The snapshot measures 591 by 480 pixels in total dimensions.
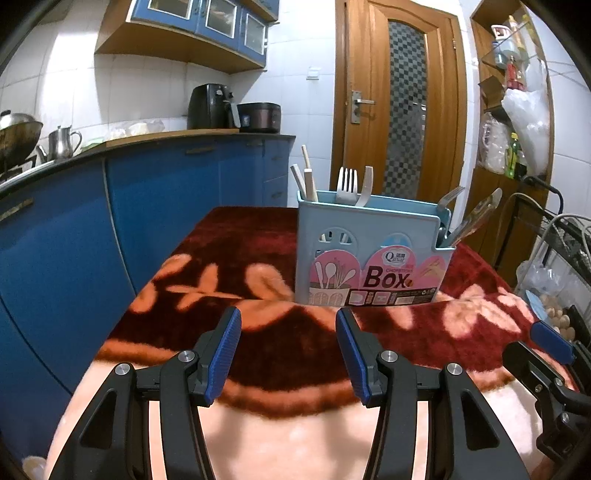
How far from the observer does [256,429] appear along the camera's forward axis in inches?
4.79

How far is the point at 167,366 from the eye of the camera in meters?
0.066

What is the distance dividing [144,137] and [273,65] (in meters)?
1.257

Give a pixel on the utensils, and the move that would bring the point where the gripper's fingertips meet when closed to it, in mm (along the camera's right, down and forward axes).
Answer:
(474,217), offset (204, -74, 59)

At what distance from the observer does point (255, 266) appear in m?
0.309

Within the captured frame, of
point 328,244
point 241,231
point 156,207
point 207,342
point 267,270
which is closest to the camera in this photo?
point 207,342

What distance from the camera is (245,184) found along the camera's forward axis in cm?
104.1

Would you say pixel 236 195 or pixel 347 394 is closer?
pixel 347 394

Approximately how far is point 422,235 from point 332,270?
0.100 metres

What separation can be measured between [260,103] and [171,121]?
0.525 m

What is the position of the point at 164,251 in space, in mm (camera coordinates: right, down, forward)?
(-406, -5, 657)

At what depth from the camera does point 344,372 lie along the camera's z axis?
0.546 feet

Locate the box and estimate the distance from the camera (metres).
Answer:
(373, 255), 0.213 metres

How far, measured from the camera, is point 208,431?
11.5 cm

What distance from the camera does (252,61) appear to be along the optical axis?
1.062m

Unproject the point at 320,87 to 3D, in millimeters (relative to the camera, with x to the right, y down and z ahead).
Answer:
(192, -1068, 1178)

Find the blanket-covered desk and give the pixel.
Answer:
[229,281]

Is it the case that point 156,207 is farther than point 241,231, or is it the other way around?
point 156,207

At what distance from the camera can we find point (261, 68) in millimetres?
1199

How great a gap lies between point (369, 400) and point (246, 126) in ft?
4.640
